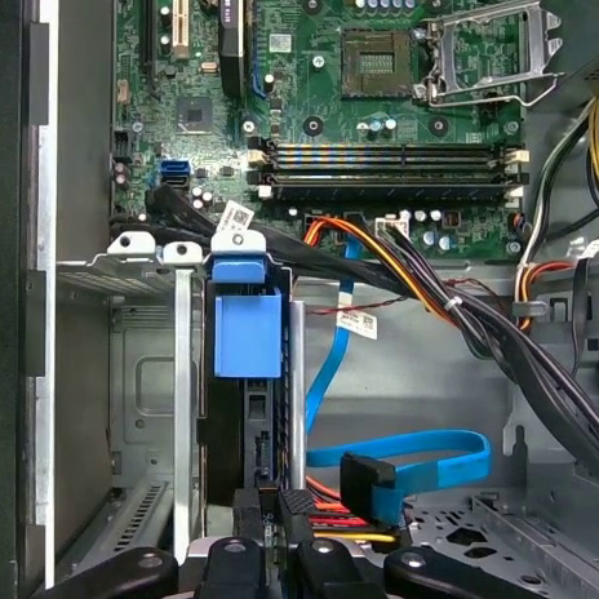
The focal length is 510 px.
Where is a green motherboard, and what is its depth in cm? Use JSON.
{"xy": [327, 78], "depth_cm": 30.8}
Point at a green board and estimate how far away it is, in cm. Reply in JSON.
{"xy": [293, 38], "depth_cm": 30.9}
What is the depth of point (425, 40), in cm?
30.5
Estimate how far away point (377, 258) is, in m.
0.258
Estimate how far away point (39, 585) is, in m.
0.154
